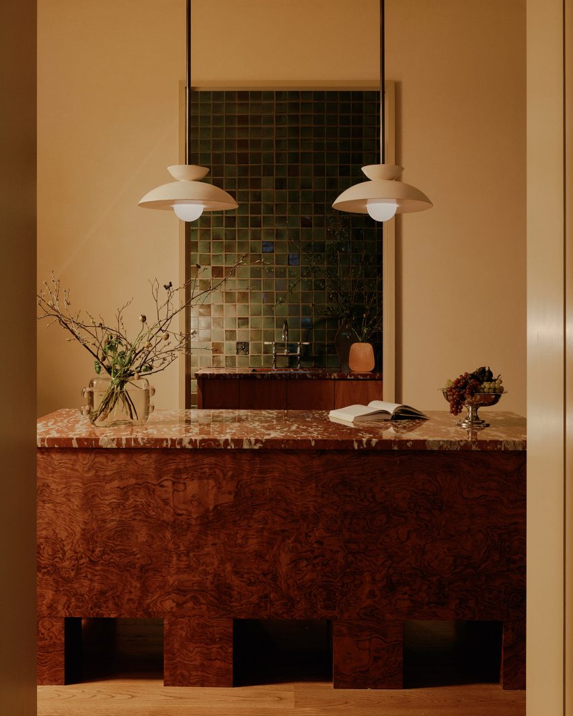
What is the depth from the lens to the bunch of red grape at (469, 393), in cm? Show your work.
Edge pixels: (446, 400), (501, 379)
Physical span across the view ≈ 22.3 cm
Span in pixels = √((501 - 446)² + (400 - 379)²) = 59 px
Focal length ≈ 690 px
Distance from the camera = focal length · physical span / span in pixels = 690 · 22.3 / 59 = 260.8 cm
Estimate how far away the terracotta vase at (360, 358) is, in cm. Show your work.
Edge pixels: (361, 342), (361, 374)
Physical span across the view ≈ 22.5 cm
Span in pixels = 374 - 342 = 32 px
Distance from the camera = focal length · physical span / span in pixels = 690 · 22.5 / 32 = 485.2 cm
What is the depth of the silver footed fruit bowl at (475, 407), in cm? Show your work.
Edge pixels: (442, 390), (502, 394)
Physical span across the view ≈ 23.3 cm
Span in pixels = √((502 - 442)² + (394 - 390)²) = 60 px
Distance from the camera = focal length · physical span / span in pixels = 690 · 23.3 / 60 = 267.9 cm
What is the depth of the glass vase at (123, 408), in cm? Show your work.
Edge pixels: (82, 407), (153, 406)
Physical span across the view ≈ 27.4 cm
Span in pixels = √((153 - 82)² + (407 - 406)²) = 71 px
Distance from the camera = focal length · physical span / span in pixels = 690 · 27.4 / 71 = 266.3 cm
